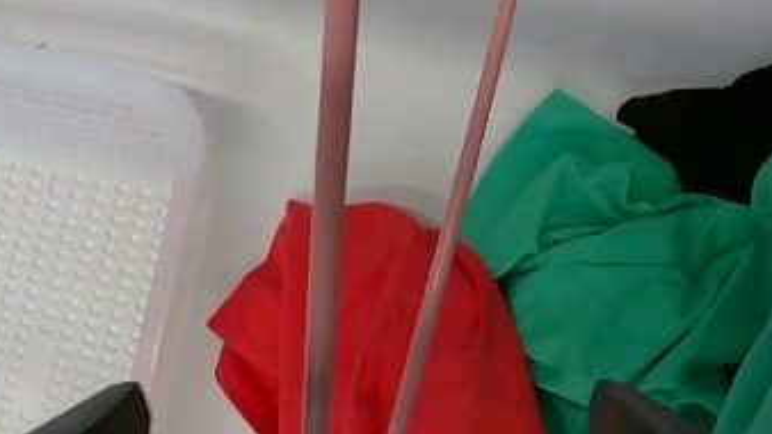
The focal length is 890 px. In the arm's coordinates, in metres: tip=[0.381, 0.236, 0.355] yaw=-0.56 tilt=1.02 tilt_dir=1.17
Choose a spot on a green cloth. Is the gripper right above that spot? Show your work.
Green cloth: at (743, 279)
Spot straight below the gripper: (524, 403)
Gap right in the picture ≈ 0.102 m
Gap up in the picture ≈ 0.056 m
Picture right, in the arm's axes = (cos(yaw), sin(yaw)) = (cos(-0.56), sin(-0.56)) = (0.847, -0.531)
Picture up, in the arm's axes = (-sin(yaw), cos(yaw)) = (0.531, 0.847)
Move = gap right × picture right + gap up × picture up = 0.102 × (0.847, -0.531) + 0.056 × (0.531, 0.847) = (0.116, -0.007) m
Goal = tip + move = (0.381, 0.236) + (0.116, -0.007) = (0.497, 0.229) m
Distance to move = √(0.116² + (-0.007)²) = 0.116 m
Lined up (within 0.02 m)? 0.116 ≥ 0.02, so no
